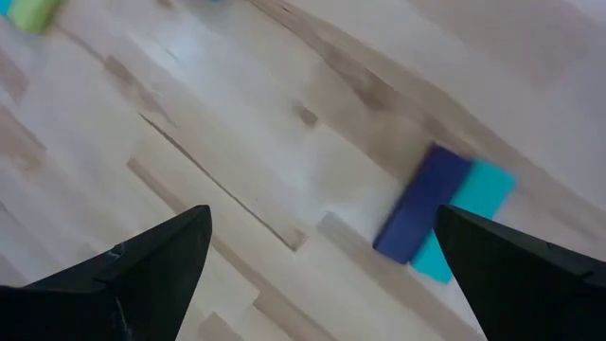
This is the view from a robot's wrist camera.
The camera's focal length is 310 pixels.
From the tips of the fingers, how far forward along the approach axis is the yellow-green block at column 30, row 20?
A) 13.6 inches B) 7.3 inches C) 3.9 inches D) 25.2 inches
B
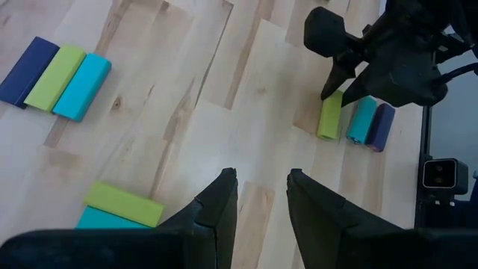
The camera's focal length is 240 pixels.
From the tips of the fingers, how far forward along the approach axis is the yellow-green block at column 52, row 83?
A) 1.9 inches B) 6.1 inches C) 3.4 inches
B
